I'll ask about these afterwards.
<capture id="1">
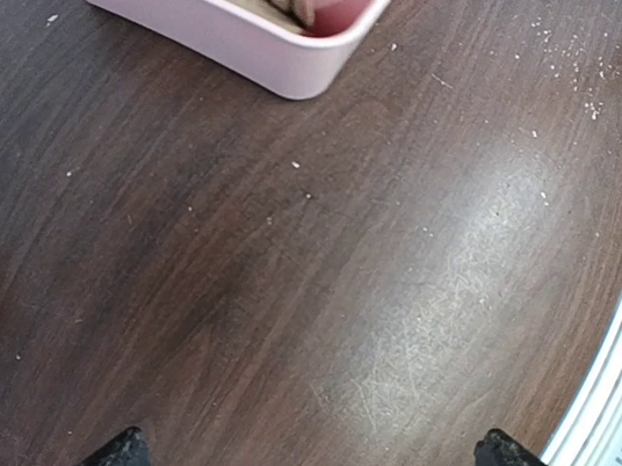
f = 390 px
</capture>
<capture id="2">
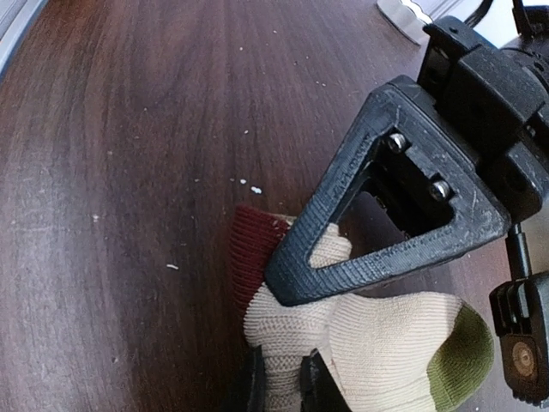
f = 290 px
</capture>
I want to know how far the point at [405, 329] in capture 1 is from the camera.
24.2 cm
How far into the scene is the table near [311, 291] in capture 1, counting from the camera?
23.8 cm
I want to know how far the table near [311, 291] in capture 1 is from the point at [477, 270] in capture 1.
11.7 cm
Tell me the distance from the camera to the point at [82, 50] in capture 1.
23.7 cm
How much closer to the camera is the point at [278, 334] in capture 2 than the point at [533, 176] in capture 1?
18.3 cm
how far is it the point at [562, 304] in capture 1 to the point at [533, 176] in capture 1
10.3 cm
